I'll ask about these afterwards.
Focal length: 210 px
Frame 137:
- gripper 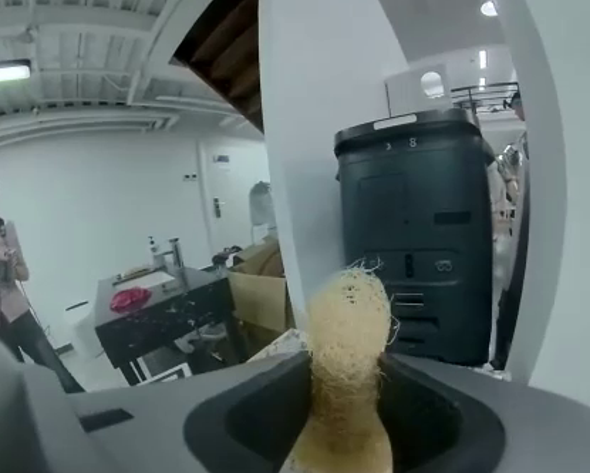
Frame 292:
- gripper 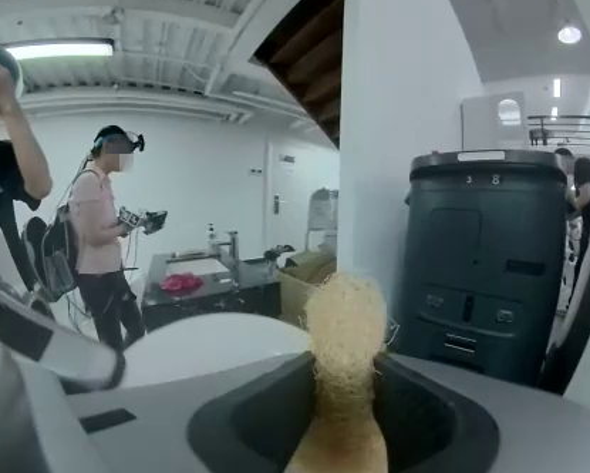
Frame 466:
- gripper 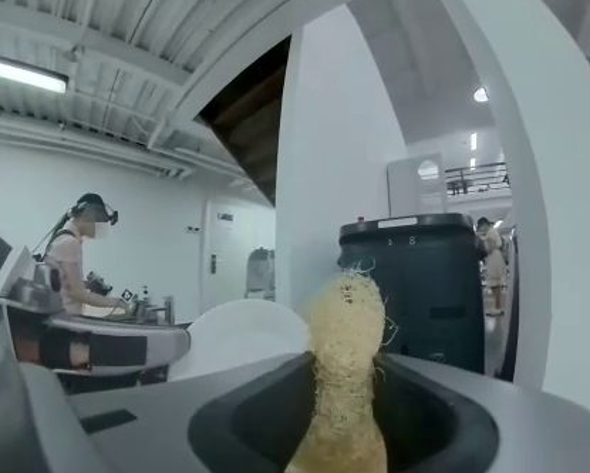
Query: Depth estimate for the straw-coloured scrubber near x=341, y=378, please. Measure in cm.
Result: Around 9.1 cm.
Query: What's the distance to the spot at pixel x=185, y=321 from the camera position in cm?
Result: Roughly 301.3 cm.
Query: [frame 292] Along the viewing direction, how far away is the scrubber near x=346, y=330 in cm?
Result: That's 9.5 cm.
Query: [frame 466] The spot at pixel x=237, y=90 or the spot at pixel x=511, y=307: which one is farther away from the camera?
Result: My answer is the spot at pixel x=237, y=90.
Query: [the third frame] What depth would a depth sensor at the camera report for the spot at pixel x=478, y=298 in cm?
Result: Roughly 51.3 cm.
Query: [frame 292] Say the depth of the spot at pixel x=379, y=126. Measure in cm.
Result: Approximately 79.0 cm.
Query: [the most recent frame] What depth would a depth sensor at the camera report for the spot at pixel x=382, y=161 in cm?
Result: Estimated at 191.0 cm.
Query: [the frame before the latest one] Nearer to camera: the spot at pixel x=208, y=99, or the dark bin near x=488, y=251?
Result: The dark bin near x=488, y=251 is in front.
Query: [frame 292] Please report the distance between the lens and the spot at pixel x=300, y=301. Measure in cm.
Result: About 105.4 cm.
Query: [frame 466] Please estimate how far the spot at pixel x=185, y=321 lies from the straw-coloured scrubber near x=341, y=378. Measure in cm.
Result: They're about 355.9 cm apart.
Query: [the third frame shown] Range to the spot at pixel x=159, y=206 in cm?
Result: Looks like 297.0 cm.
